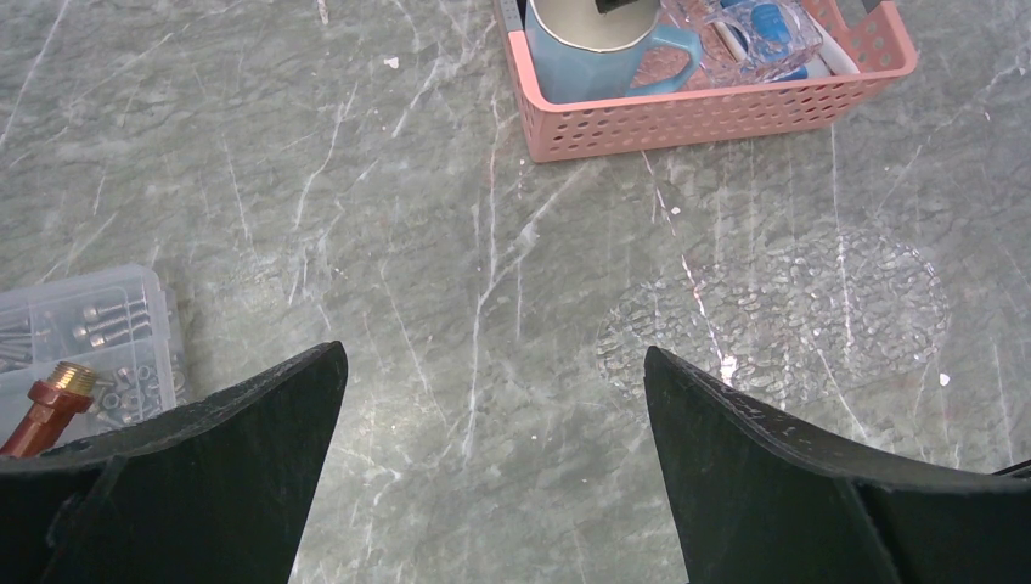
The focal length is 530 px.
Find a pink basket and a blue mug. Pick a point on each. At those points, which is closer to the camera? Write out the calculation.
Pink basket: at (592, 128), depth ≈ 37.3 cm
Blue mug: at (589, 45), depth ≈ 31.4 cm
Depths: 31.4 < 37.3
Answer: blue mug
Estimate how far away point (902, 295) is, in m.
0.419
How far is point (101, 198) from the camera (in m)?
0.372
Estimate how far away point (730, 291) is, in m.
0.404
